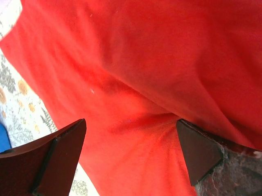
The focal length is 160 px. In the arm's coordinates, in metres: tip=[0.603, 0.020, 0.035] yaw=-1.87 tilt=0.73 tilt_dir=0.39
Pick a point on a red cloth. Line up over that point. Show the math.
Red cloth: pixel (143, 61)
Spot straight below the gripper: (138, 114)
Gap right in the image ~ 0.005 m
Gap up in the image ~ 0.052 m
Image right, in the arm's axes = (cos(yaw), sin(yaw)) = (cos(-1.87), sin(-1.87)) = (-0.295, -0.956)
Image up, in the arm's axes = (-sin(yaw), cos(yaw)) = (0.956, -0.295)
Move = gap right * image right + gap up * image up = 0.005 * (-0.295, -0.956) + 0.052 * (0.956, -0.295) = (0.048, -0.020) m
New position = tip + move = (0.603, 0.020) + (0.048, -0.020) = (0.651, 0.000) m
Length of the move = sqrt(0.048**2 + (-0.020)**2) = 0.052 m
Lined up before the move (within 0.02 m)? 0.052 >= 0.02, so no
